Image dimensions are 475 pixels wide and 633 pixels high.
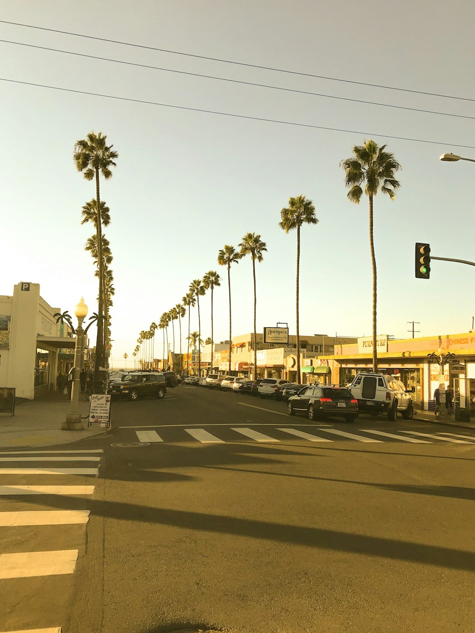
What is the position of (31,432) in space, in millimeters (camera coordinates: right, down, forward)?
(-6345, 3595, 17081)

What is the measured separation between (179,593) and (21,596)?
1.39 m

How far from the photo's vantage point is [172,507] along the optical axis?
802 cm

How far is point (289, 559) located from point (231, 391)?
53186 millimetres

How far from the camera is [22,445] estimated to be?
1462 cm

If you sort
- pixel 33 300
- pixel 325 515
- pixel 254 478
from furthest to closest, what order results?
1. pixel 33 300
2. pixel 254 478
3. pixel 325 515

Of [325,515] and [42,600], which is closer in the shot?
[42,600]

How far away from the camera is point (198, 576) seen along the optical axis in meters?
5.43

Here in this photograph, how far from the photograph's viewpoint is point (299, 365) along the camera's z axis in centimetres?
5228

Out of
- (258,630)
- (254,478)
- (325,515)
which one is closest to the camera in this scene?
(258,630)

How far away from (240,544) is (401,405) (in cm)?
2216

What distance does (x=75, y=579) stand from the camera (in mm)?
5345

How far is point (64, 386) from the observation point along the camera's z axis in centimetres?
4213

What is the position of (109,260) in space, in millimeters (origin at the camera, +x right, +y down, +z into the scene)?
(-16025, -6999, 69437)

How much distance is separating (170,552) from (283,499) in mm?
2908

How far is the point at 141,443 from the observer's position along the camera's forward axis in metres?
15.1

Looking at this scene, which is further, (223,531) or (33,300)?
(33,300)

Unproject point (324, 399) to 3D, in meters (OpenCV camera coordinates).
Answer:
(3.63, 3.47, 23.03)

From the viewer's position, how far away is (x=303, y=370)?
59.7m

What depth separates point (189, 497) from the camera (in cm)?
865

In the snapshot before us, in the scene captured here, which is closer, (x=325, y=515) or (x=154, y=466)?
(x=325, y=515)

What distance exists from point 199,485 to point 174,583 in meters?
4.35

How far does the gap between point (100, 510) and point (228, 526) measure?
1.94 m
